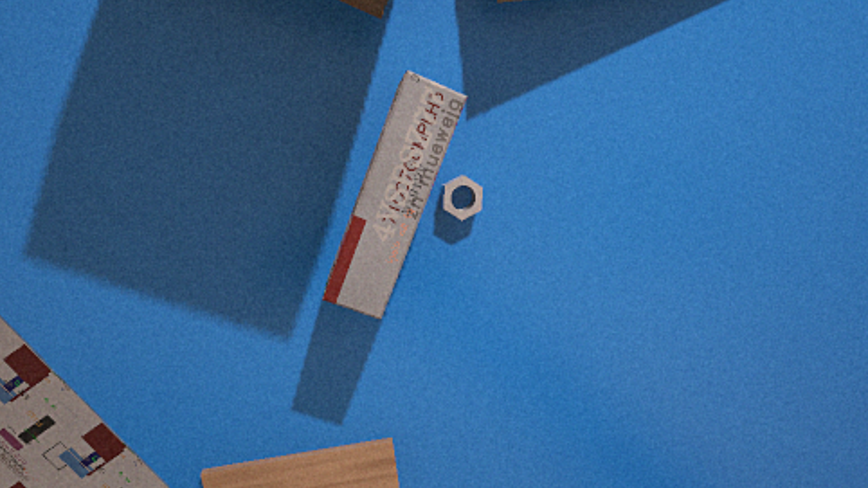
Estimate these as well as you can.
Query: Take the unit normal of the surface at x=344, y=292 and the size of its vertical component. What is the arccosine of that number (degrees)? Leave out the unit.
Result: 0
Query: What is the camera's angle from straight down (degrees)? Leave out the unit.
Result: 12
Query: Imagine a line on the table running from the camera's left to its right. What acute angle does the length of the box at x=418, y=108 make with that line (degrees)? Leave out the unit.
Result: 68
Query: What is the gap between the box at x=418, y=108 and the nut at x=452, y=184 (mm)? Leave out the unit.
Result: 7
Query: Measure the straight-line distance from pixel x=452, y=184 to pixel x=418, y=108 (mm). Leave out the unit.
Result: 36
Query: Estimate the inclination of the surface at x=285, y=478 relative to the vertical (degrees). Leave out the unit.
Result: 90
